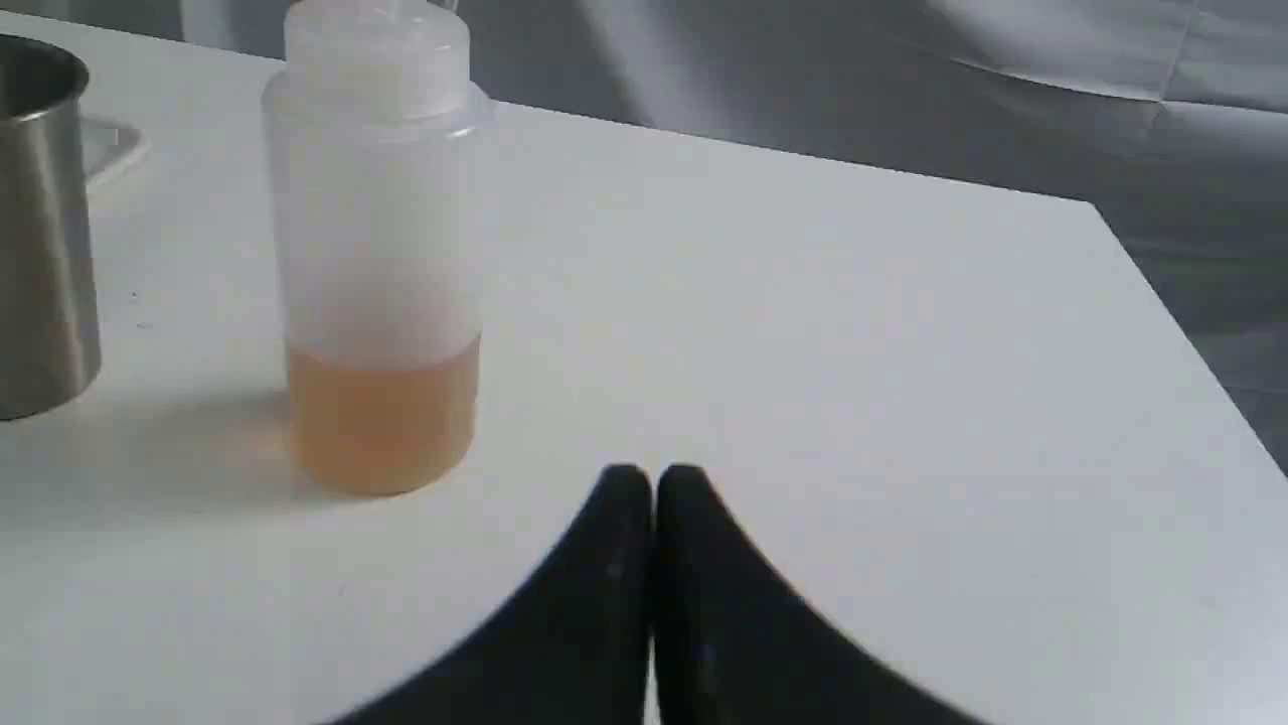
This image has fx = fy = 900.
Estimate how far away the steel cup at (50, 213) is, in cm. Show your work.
Physical size ≈ 13.7 cm
Endpoints: (50, 45), (50, 409)
Size in pixels = 409 - 45 = 364 px
Depth = focal length × physical size / size in pixels = 900 × 13.7 / 364 = 33.9 cm
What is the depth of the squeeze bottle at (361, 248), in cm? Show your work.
Physical size ≈ 6.3 cm
Endpoints: (278, 248), (474, 248)
Size in pixels = 474 - 278 = 196 px
Depth = focal length × physical size / size in pixels = 900 × 6.3 / 196 = 28.9 cm
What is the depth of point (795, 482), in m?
0.395
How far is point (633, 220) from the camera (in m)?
0.568
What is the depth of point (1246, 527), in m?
0.427
